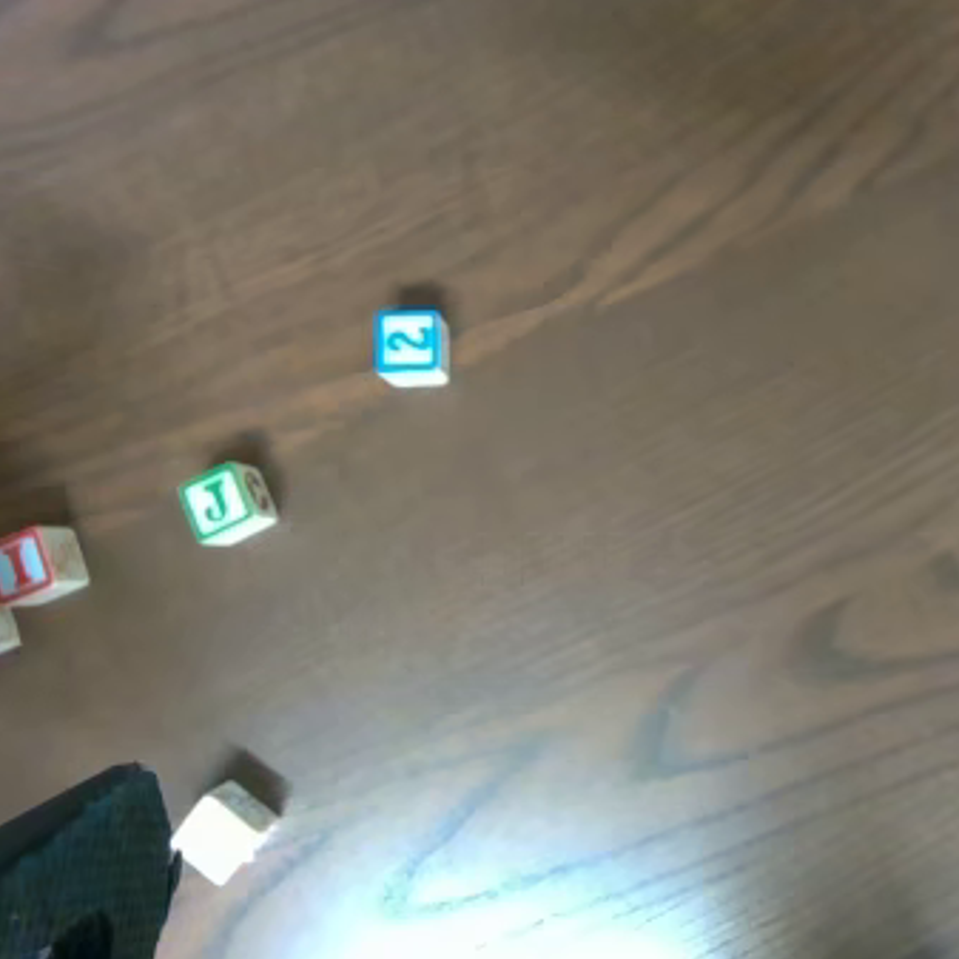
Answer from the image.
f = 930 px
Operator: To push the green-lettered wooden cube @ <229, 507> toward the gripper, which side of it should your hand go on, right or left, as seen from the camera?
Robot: left
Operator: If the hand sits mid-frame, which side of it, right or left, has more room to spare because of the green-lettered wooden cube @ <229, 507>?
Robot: right
